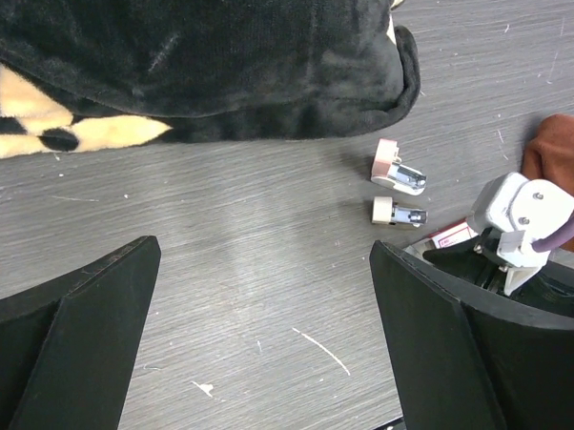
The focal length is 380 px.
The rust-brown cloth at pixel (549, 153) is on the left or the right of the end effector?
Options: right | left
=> right
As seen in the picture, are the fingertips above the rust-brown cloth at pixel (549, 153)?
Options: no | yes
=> no
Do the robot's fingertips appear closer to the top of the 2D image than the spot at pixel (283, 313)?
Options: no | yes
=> yes
